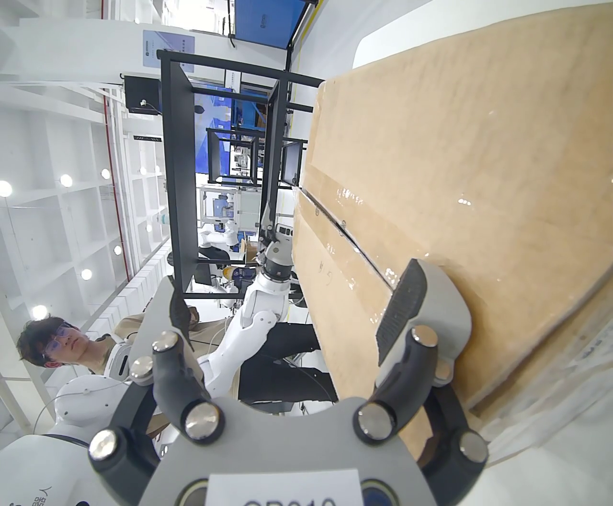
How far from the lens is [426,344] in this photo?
0.072 m

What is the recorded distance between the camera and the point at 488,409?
3.33 inches

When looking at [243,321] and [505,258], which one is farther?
[243,321]

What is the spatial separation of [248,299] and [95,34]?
4690mm

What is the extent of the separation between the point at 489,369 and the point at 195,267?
1.083 m

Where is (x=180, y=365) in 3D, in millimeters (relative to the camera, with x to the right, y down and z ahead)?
(-37, 35, 72)

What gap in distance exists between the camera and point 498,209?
0.286 ft

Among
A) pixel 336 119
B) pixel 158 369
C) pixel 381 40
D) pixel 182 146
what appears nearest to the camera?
pixel 158 369

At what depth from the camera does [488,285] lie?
0.090 metres

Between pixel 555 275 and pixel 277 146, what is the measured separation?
763 mm

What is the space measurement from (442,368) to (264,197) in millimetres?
1046

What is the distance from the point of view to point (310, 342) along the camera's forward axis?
1005 mm

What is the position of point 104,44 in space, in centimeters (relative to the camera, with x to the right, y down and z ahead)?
(-271.4, -288.0, 287.1)

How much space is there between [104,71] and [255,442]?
485.4 centimetres

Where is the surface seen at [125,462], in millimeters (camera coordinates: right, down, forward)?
(-49, 58, 60)

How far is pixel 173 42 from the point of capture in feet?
9.795

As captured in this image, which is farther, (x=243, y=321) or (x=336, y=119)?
(x=243, y=321)

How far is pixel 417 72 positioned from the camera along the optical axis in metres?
0.120

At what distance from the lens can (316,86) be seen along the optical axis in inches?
28.35

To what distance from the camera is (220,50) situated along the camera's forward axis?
3076 millimetres

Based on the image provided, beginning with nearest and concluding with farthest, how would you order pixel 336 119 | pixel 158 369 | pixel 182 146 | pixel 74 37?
pixel 158 369, pixel 336 119, pixel 182 146, pixel 74 37

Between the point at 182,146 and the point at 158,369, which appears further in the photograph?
the point at 182,146

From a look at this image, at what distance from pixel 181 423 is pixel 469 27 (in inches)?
17.27
